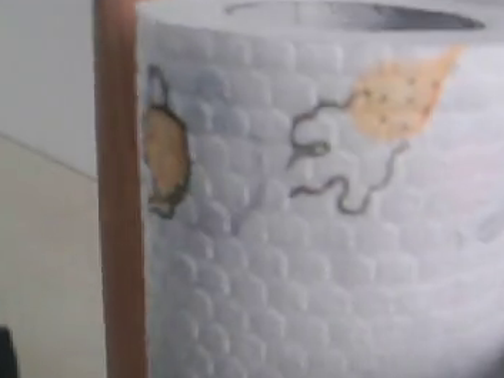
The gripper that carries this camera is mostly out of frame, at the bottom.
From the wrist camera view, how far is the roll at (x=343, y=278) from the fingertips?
About 0.026 meters.
